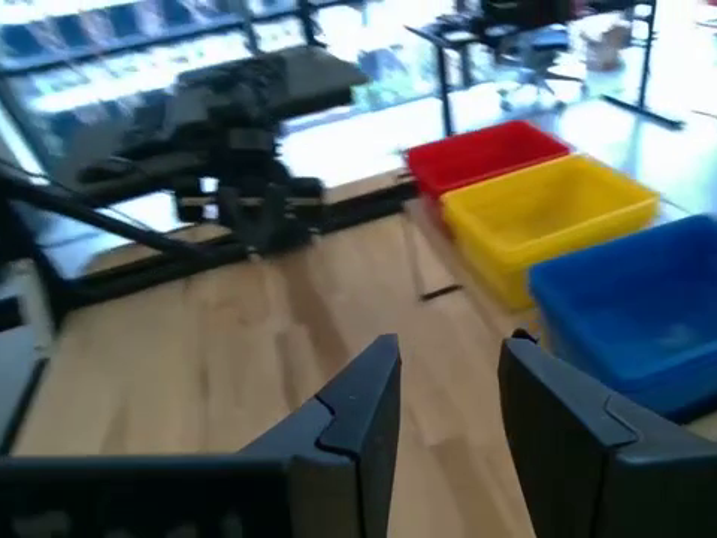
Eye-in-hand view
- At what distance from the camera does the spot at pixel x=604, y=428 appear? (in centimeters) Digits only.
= 6.2
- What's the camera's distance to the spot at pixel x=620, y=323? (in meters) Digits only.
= 0.353
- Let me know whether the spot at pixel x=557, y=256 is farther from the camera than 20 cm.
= Yep
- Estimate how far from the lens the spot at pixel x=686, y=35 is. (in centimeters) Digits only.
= 333.3
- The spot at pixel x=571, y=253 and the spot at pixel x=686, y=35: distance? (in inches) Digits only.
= 161.5
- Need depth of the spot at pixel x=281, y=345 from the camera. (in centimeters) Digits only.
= 65.1
